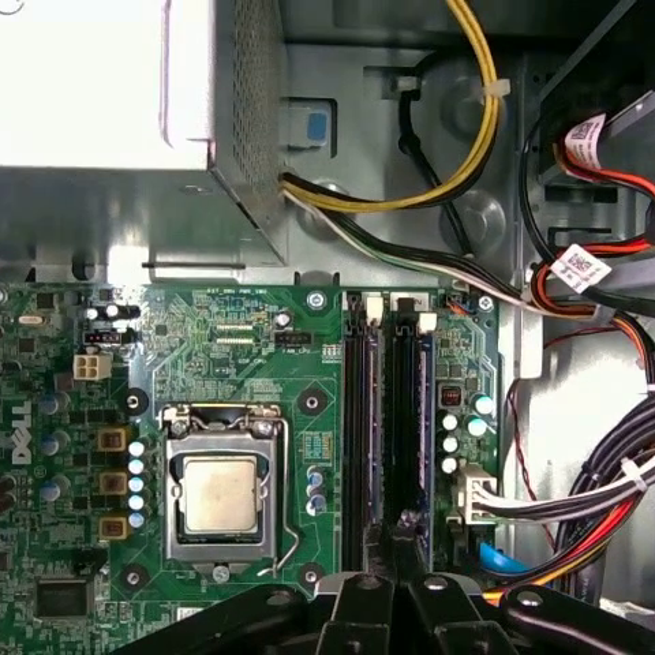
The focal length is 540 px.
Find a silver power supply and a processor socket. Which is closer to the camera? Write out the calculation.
Silver power supply: at (74, 94), depth ≈ 8.7 cm
Processor socket: at (221, 493), depth ≈ 22.5 cm
Depths: 8.7 < 22.5
Closer: silver power supply
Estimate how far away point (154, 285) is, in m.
0.228
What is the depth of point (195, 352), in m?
0.229
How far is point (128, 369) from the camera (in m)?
0.227
